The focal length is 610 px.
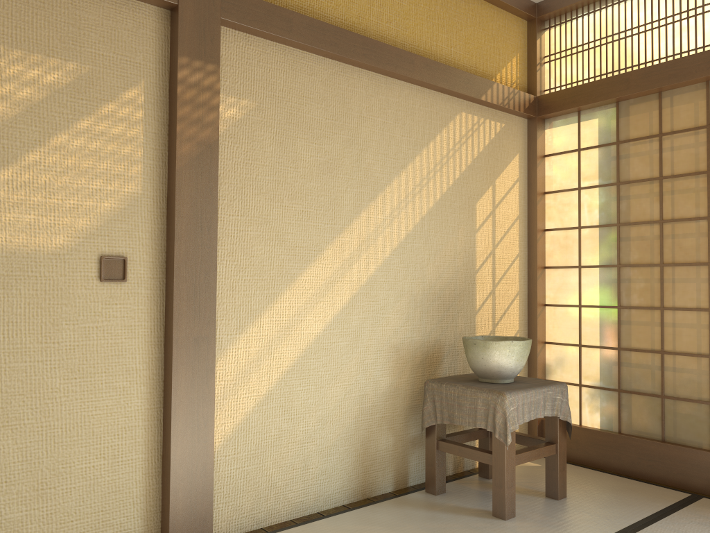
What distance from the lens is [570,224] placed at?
3976 millimetres

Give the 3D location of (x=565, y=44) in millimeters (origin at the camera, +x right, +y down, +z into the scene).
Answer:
(1383, -1456, 4041)

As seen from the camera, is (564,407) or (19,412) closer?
(19,412)

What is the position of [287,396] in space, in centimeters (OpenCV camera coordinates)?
(-32, 61, 288)

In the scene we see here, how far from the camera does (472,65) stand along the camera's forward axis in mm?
3793

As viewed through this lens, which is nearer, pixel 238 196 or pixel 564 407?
pixel 238 196

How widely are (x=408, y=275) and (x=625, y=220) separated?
4.60ft

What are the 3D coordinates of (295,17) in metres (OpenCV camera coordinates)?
(-0.28, -1.16, 2.87)

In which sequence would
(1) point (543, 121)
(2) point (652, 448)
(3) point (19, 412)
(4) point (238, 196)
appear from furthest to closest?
(1) point (543, 121) > (2) point (652, 448) > (4) point (238, 196) > (3) point (19, 412)

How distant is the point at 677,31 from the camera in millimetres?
3496

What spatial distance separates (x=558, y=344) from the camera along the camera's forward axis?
401cm

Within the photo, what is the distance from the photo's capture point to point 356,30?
3195 mm

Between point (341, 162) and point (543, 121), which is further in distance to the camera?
point (543, 121)

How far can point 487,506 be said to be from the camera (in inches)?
120

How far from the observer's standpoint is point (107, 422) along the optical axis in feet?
7.74

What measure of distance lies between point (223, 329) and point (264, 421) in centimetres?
48

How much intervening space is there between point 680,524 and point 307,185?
234 cm

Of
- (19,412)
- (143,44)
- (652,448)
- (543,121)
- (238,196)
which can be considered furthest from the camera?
(543,121)

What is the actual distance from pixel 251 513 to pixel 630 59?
3.31 meters

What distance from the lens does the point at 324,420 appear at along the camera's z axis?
3013mm

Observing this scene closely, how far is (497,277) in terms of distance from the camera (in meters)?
3.90

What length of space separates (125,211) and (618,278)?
2.83 m

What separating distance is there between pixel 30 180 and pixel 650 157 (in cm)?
322
